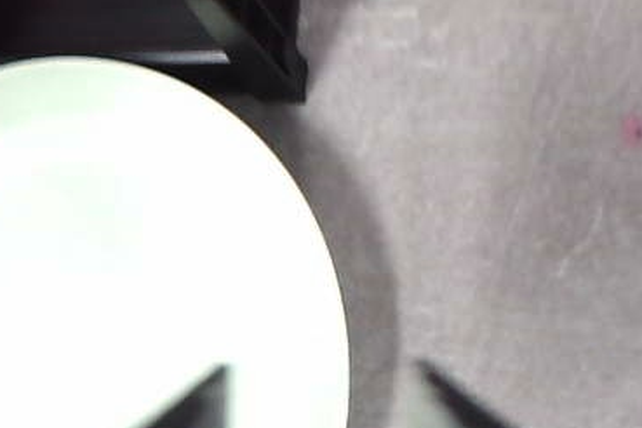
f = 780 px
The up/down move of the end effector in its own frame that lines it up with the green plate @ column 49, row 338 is 57 mm down.
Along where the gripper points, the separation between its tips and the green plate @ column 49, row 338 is 117 mm.
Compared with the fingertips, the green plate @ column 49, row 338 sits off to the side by 91 mm left.
